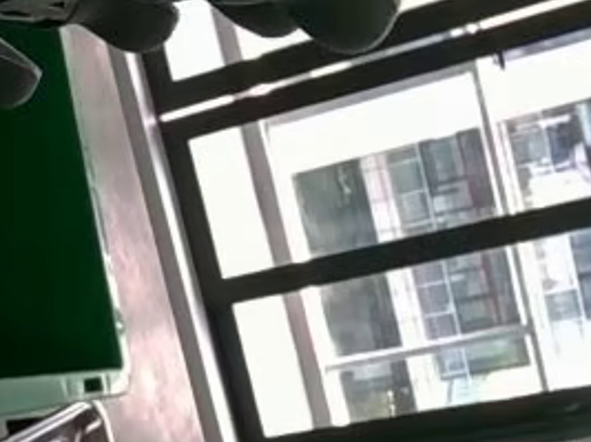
(1) From where the camera is, is pixel (38,310) the more distant one compared to pixel (401,51)? (yes/no)
Solution: no
(2) If I'm looking through this camera, how far away is pixel (21,173), in cm? Just the number.
Solution: 52.1
(3) i need the depth for pixel (76,197)
In cm, please. Just the number.
Solution: 51.0
(4) How far is pixel (21,173) located from pixel (76,197), in cm? Just the number.
Solution: 3.8
(5) Find the distance between pixel (38,310) and pixel (401,51). In cm, please. Just the number.
Solution: 280.8
